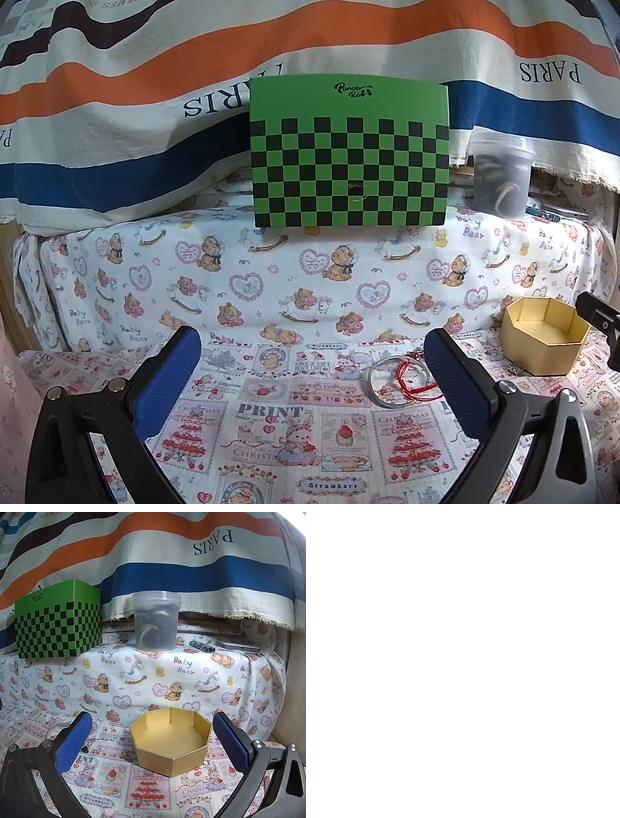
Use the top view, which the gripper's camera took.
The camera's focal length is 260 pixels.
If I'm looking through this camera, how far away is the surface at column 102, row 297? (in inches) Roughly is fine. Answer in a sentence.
Looking through the camera, the surface at column 102, row 297 is about 11 in away.

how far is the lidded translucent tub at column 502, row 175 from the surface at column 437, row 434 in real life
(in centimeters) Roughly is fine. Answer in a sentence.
A string stretched from the surface at column 437, row 434 to the lidded translucent tub at column 502, row 175 would measure 28 cm.

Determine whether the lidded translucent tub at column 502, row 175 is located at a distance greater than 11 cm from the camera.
Yes.

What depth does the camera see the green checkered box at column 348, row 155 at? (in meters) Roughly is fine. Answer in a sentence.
The camera sees the green checkered box at column 348, row 155 at a depth of 0.20 m.

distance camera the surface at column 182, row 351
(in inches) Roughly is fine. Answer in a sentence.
The surface at column 182, row 351 sits 4 in from the camera.

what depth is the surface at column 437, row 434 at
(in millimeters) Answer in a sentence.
The surface at column 437, row 434 lies at roughly 153 mm from the camera.

